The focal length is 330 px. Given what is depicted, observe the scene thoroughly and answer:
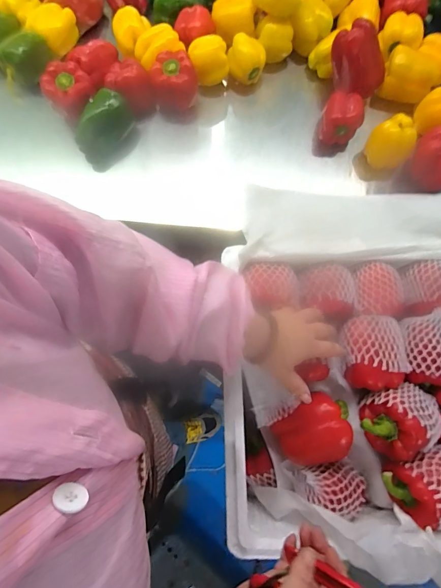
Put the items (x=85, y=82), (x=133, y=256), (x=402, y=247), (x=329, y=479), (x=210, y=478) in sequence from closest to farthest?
1. (x=133, y=256)
2. (x=329, y=479)
3. (x=402, y=247)
4. (x=85, y=82)
5. (x=210, y=478)

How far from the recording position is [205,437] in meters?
1.202

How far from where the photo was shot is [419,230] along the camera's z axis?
56.4cm

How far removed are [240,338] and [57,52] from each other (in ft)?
2.543

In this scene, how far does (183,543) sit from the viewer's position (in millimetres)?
967

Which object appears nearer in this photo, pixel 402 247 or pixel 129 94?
pixel 402 247

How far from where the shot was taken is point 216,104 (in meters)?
0.694

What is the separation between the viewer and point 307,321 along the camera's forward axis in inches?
18.46

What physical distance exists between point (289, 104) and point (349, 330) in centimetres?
50.3

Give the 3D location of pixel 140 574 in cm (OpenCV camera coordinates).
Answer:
(-5.8, 20.6, 24.4)

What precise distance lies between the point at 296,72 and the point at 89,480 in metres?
0.839

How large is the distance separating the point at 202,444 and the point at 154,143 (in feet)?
3.264

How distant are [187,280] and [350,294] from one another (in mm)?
286

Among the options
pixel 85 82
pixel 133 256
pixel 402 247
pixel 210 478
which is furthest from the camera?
pixel 210 478

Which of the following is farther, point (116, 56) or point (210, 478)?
point (210, 478)

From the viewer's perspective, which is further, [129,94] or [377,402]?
[129,94]

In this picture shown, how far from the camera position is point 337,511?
449 mm

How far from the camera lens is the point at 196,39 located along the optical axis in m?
0.657

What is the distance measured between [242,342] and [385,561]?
0.319m

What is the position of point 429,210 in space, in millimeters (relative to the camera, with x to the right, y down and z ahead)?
(358, -143, 569)

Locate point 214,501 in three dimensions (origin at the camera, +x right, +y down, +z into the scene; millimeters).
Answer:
(-20, 699, 1115)

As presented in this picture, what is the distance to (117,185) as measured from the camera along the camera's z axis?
2.191 ft

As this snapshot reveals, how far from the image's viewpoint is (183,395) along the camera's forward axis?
3.877 feet
